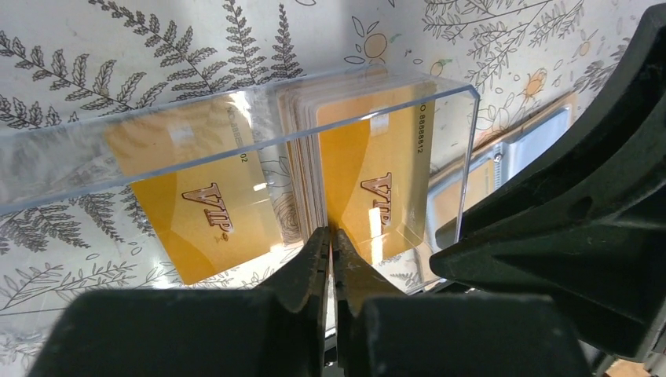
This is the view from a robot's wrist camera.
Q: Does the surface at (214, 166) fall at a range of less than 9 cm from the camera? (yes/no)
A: no
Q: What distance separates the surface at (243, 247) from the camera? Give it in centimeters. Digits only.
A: 17.6
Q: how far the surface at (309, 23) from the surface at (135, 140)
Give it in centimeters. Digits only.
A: 8.5
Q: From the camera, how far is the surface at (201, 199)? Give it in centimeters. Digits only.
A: 15.2
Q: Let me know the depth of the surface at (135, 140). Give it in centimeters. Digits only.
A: 12.6
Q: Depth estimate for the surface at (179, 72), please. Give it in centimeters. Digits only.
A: 13.2
